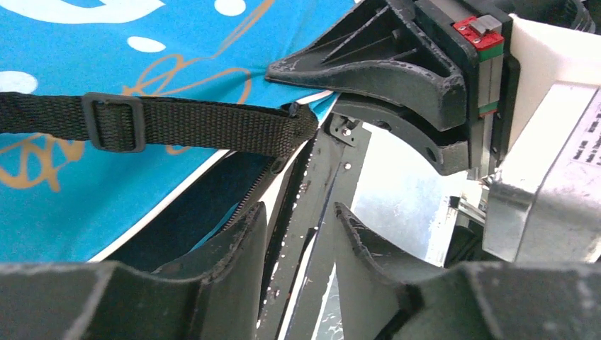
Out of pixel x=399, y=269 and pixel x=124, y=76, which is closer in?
pixel x=399, y=269
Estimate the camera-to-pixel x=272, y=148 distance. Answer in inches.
5.4
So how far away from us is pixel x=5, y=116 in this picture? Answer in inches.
4.3
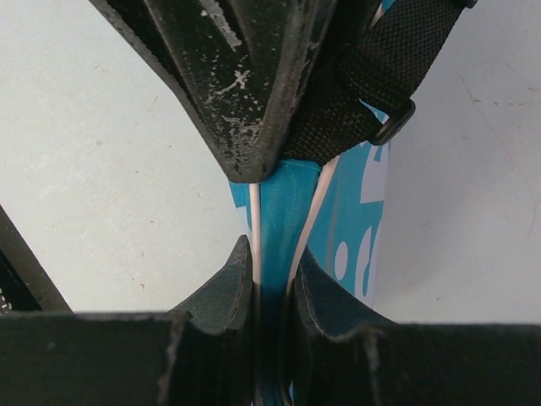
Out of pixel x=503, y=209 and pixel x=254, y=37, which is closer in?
pixel x=254, y=37
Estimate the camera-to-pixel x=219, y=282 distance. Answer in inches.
3.8
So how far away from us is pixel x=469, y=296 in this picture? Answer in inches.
13.1
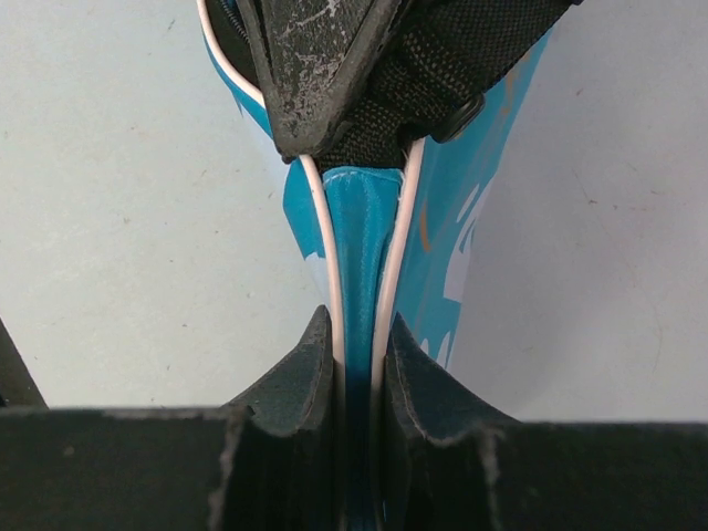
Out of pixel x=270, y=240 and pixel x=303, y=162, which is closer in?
pixel x=303, y=162
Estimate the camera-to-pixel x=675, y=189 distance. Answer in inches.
14.9
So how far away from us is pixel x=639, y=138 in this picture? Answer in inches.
14.8
